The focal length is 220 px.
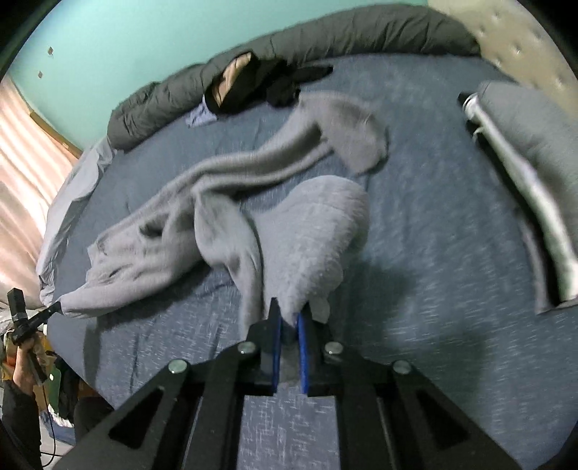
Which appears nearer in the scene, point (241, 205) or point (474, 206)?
point (474, 206)

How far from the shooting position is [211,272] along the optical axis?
341 millimetres

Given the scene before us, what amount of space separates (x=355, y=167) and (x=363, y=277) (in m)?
0.18

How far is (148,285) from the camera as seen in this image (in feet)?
1.07

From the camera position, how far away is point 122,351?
32.3cm

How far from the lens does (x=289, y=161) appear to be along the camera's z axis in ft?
1.20

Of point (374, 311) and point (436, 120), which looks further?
point (436, 120)

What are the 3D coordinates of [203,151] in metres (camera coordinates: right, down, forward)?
(-0.226, -0.261, 0.527)

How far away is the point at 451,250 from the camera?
219 mm

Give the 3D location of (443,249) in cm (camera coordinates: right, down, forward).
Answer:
(19.0, 0.1, 22.5)

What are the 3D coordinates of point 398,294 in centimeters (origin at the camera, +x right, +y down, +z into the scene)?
(12.3, 5.2, 22.5)

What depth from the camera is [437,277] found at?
0.21 m

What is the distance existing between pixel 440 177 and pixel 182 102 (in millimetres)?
931

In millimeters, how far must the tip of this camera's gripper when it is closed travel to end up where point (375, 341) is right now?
139

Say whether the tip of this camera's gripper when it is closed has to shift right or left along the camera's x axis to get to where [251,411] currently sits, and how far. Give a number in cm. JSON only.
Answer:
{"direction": "left", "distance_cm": 4.5}

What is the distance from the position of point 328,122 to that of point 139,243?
40.1cm

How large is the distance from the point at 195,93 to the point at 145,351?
0.89 m

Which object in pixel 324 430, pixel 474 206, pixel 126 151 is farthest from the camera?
pixel 126 151

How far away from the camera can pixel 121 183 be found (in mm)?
700

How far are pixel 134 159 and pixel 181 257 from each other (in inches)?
30.61

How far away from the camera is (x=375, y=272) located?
0.813ft

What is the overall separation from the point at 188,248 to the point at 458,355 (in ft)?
1.32

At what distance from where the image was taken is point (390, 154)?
31.6cm

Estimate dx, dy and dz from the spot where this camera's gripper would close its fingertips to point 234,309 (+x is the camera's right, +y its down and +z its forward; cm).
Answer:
(-7.6, 4.8, 16.6)

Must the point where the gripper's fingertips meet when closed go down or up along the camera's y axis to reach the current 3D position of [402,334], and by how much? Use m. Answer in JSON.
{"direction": "down", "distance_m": 0.055}

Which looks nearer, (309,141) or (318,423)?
(318,423)

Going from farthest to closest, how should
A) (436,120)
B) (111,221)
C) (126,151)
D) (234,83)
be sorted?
(126,151) → (111,221) → (234,83) → (436,120)
